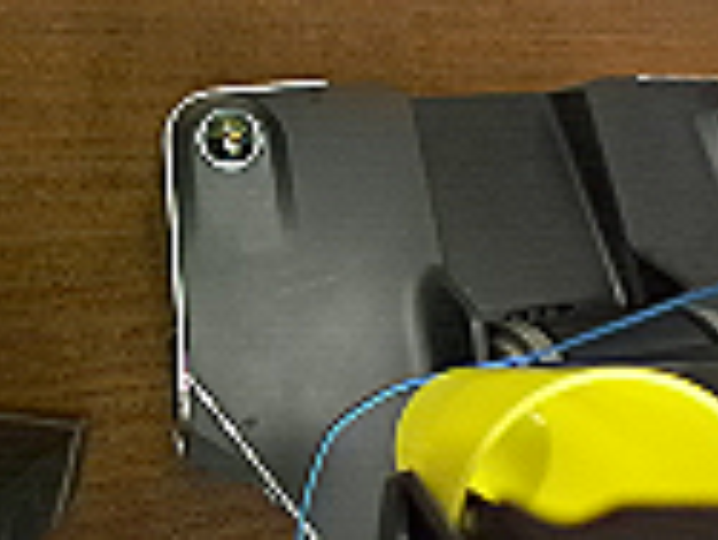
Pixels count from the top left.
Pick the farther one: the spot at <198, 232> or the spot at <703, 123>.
the spot at <703, 123>
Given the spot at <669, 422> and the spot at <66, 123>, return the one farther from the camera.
the spot at <66, 123>
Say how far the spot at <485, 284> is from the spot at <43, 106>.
roughly 59.7cm
